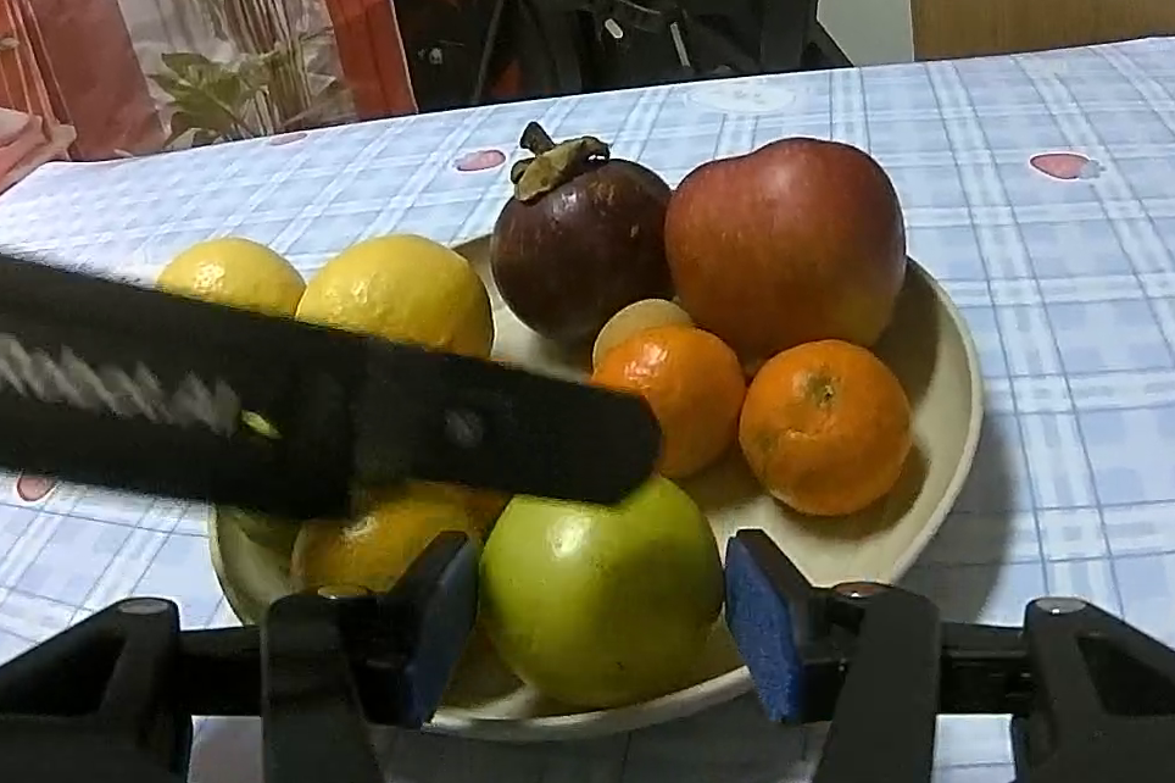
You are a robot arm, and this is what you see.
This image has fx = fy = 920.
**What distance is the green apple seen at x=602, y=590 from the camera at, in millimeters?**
About 134 mm.

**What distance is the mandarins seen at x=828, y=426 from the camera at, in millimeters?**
About 187 mm.

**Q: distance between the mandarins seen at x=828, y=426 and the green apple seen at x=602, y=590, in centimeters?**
About 7.4 cm.

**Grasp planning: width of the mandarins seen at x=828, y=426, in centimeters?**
About 3.9 cm.

